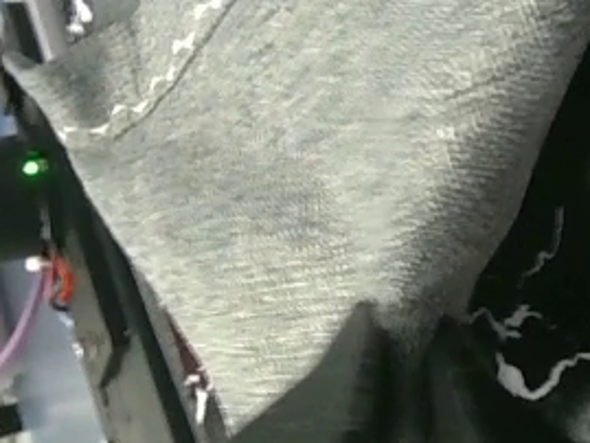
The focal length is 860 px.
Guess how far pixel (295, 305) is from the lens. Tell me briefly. About 16.4 cm from the camera.
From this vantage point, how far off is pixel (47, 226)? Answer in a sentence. It's 44.1 cm away.
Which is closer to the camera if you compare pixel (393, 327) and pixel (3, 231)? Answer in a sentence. That would be pixel (393, 327).
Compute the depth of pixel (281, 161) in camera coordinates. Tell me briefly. Estimated at 17.3 cm.
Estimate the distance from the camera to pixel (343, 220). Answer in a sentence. That's 15.0 cm.
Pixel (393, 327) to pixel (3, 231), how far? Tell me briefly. Somewhere around 33.5 cm.
